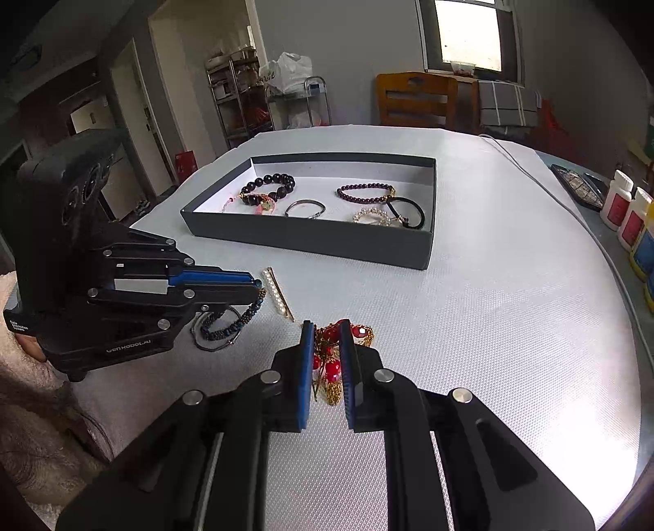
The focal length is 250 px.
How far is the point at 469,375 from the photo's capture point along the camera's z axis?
135 mm

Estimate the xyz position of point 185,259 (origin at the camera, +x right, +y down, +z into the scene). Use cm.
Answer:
(-9.6, -0.6, 15.6)

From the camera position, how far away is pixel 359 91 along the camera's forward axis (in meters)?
1.101

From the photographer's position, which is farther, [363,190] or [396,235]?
[363,190]

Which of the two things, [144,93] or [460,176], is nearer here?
[460,176]

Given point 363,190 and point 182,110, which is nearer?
point 363,190

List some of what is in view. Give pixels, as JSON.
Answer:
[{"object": "red-and-gold beaded necklace", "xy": [331, 368]}]

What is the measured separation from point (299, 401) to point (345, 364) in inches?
0.92

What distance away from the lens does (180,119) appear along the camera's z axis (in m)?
1.768

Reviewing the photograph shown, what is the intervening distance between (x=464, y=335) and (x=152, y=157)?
3.634 meters

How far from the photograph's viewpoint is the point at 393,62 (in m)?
0.924

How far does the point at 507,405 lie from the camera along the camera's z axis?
111 millimetres

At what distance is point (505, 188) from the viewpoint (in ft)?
0.948

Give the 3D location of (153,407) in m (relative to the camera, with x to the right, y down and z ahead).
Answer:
(-0.136, 0.111, 0.143)

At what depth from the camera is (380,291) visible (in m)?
0.200

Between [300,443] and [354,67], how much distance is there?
1.463 meters

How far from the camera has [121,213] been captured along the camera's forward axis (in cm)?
247.2

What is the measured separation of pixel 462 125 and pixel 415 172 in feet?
3.285
